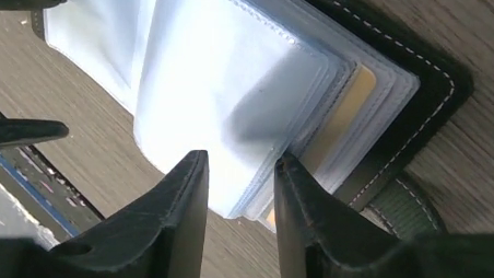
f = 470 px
* **estimated depth of the card holder located at (371, 112):** 12 cm
* **sideways move to the card holder located at (371, 112):** right 3 cm
